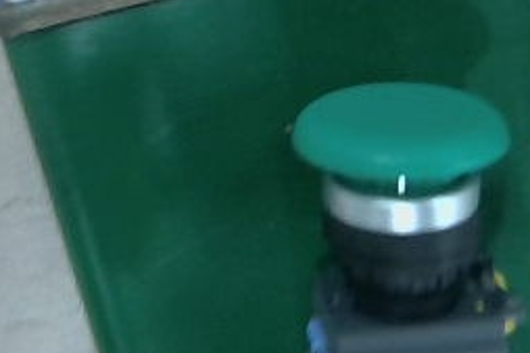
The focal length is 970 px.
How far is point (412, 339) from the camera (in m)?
0.181
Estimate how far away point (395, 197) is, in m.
0.179
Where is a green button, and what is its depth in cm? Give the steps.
Location: (382, 134)
Opposite edges: (293, 137), (508, 137)
Size in pixels = 508 − 293 = 215 px
True size ≈ 4.2 cm
Depth = focal length × true size ÷ size in pixels = 970 × 4.2 ÷ 215 = 18.9 cm
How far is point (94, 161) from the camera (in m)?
0.193
